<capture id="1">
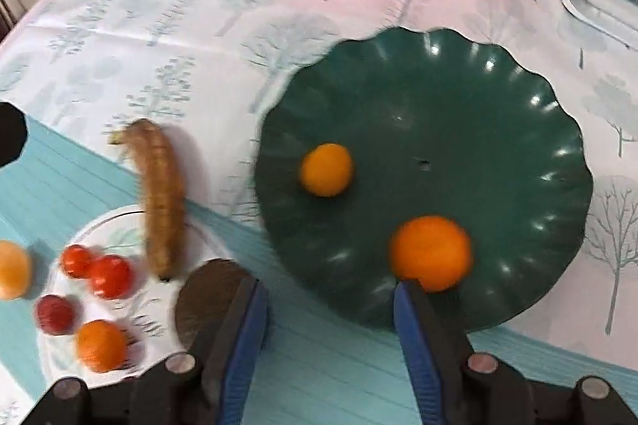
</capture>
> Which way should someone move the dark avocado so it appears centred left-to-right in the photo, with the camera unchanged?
right
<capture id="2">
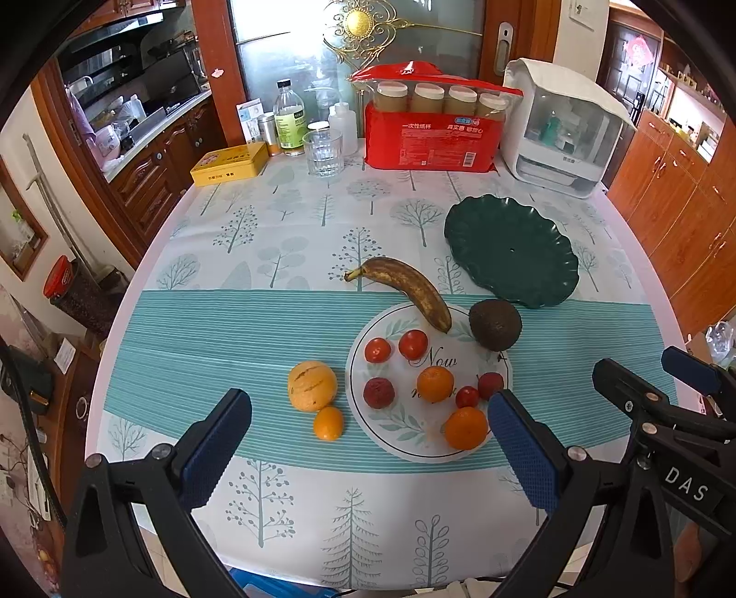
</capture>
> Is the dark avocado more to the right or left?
right
